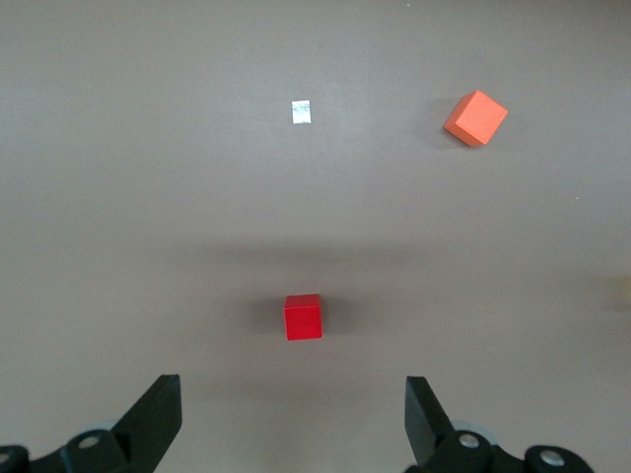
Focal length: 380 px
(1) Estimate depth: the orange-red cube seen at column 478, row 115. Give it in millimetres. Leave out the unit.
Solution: 478
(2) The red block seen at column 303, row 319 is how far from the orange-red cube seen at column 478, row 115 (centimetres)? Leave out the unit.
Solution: 34.9
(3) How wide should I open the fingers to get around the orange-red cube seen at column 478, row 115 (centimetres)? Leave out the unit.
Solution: 5.9
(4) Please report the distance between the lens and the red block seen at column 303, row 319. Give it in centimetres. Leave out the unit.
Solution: 52.2
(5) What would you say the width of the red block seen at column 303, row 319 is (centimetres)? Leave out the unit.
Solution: 4.8
